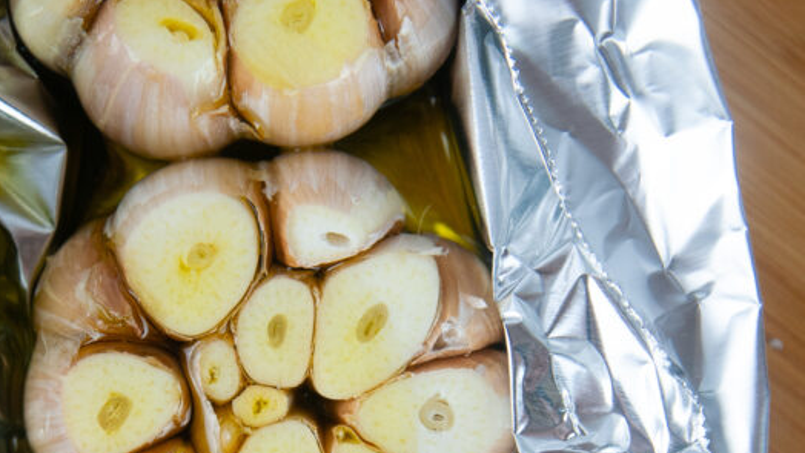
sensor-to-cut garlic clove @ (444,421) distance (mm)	214
